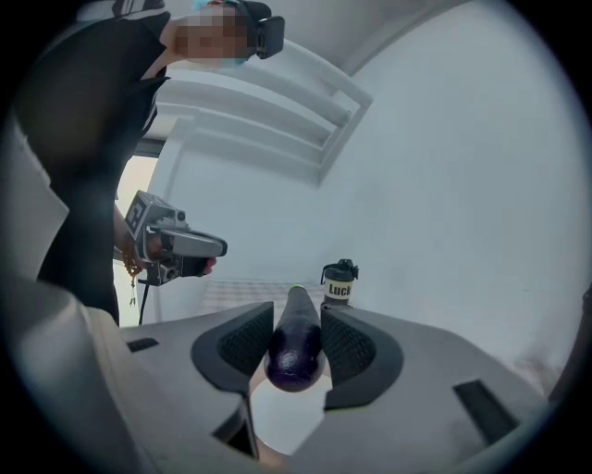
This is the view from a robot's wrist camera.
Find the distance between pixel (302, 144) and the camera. Roughly 1.007 m.
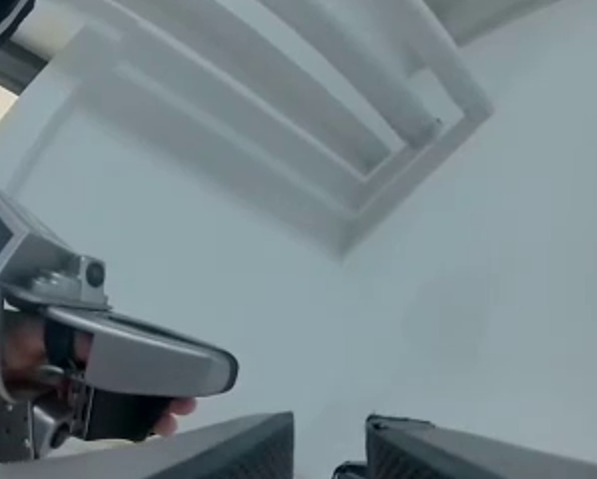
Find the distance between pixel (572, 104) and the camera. Roughly 0.573 m.
